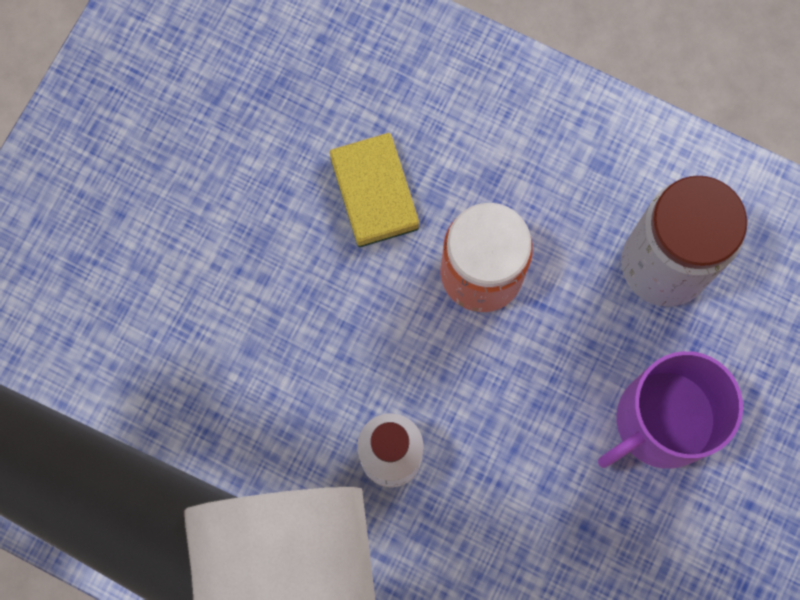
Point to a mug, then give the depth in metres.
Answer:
(677, 412), 1.152 metres

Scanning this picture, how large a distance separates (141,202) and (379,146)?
0.218 metres

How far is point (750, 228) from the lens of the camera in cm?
119.0

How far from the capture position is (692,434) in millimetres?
1148

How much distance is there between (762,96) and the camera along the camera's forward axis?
7.106 feet

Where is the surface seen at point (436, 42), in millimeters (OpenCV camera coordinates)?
(33, -236, 1227)

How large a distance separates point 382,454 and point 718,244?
12.02 inches

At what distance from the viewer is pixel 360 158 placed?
3.867ft

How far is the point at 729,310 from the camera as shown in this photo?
117.4cm

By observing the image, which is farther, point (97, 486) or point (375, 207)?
point (375, 207)

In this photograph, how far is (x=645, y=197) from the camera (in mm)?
1196

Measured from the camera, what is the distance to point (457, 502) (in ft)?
3.740

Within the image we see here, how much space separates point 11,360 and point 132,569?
0.706 m

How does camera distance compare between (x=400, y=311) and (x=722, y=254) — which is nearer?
(x=722, y=254)

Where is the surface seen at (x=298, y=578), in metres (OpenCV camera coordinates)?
(-0.035, 0.095, 0.457)

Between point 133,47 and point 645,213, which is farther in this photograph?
point 133,47

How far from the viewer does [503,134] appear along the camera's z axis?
1209mm

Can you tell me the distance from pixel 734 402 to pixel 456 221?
0.266 m
